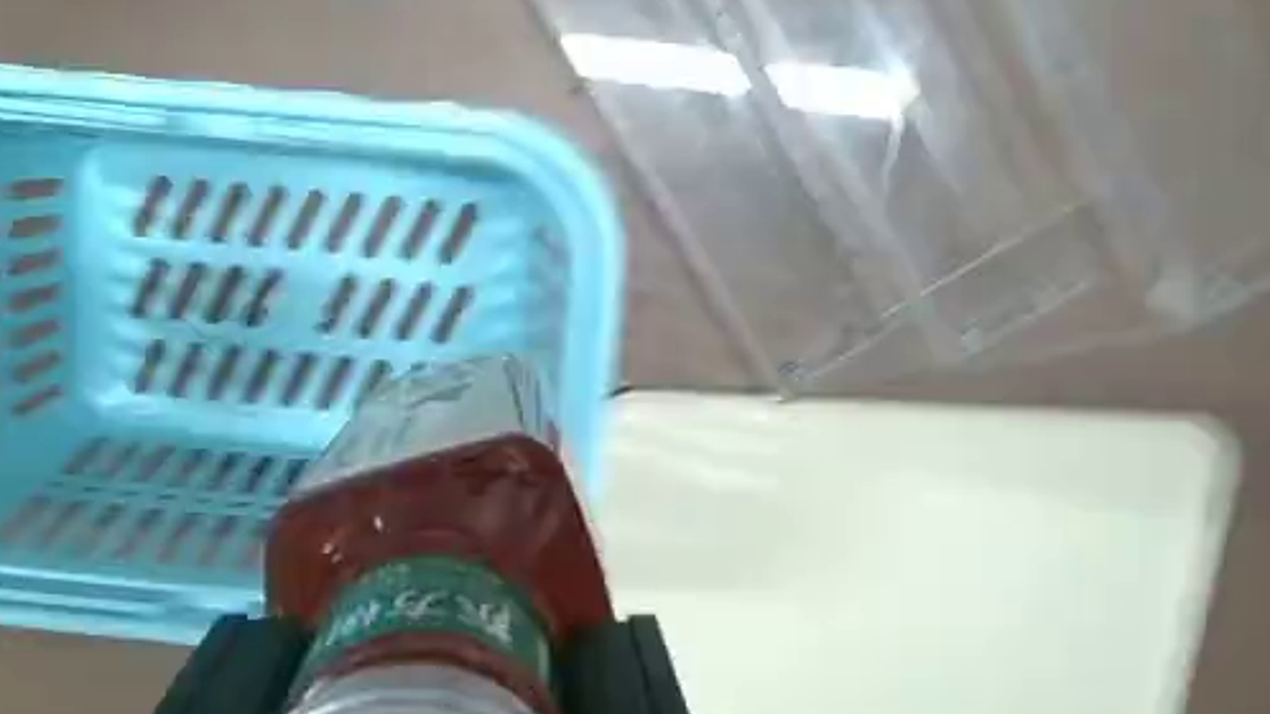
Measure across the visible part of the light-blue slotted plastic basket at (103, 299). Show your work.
Real size ≈ 23.0 cm
Edge pixels: (176, 637), (223, 86)
Apparent size = √((223 − 176)² + (637 − 86)²) = 553 px
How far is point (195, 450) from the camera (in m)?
0.57
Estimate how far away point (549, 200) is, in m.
0.38
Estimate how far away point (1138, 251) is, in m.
0.55
